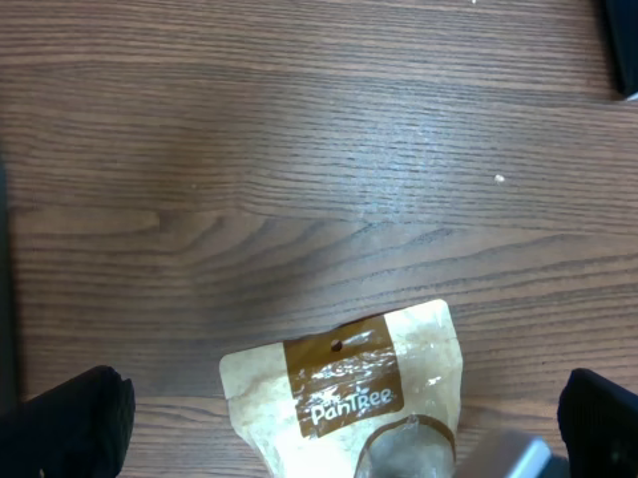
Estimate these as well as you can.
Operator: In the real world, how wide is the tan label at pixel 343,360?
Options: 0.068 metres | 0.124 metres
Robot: 0.068 metres
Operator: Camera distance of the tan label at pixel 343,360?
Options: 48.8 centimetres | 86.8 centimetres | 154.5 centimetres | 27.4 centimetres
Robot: 27.4 centimetres
